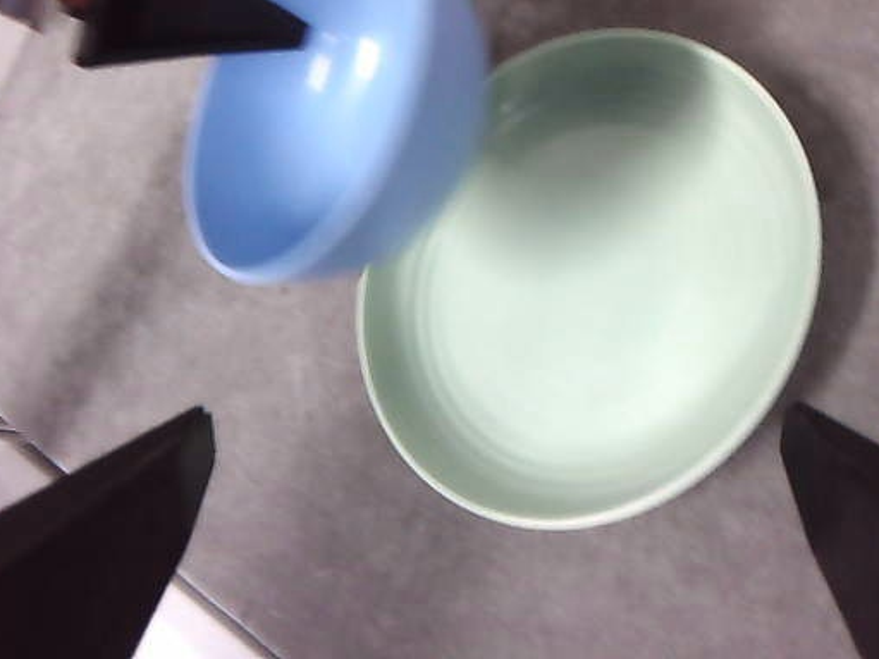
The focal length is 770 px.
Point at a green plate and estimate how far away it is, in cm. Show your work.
Position in the image: (589, 332)
Edges: (461, 504), (743, 69)
Size in pixels = √((743 − 461)² + (504 − 69)²) = 518 px
True size ≈ 19.2 cm
Distance = focal length × true size / size in pixels = 770 × 19.2 / 518 = 28.5 cm
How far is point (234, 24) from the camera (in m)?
0.315
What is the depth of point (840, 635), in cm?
23.6
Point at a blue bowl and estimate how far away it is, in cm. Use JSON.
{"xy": [332, 143], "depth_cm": 35.9}
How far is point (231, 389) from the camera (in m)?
0.421
